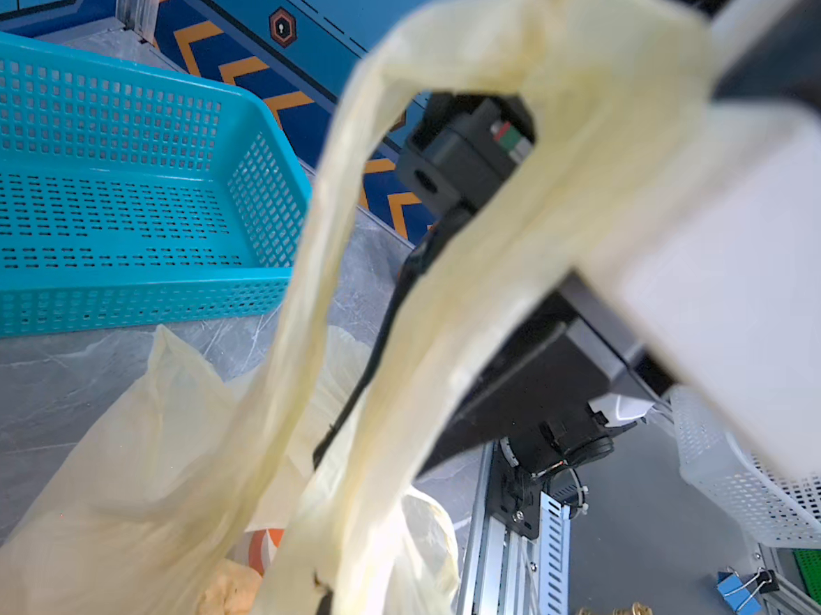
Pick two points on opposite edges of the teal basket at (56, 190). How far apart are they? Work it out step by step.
Physical span ≈ 25.8 cm
Edge pixels: (20, 334), (85, 53)
Apparent span = √((85 - 20)² + (334 - 53)²) = 288 px
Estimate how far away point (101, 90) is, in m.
0.46
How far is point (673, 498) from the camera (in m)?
0.72
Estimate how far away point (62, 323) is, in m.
0.39
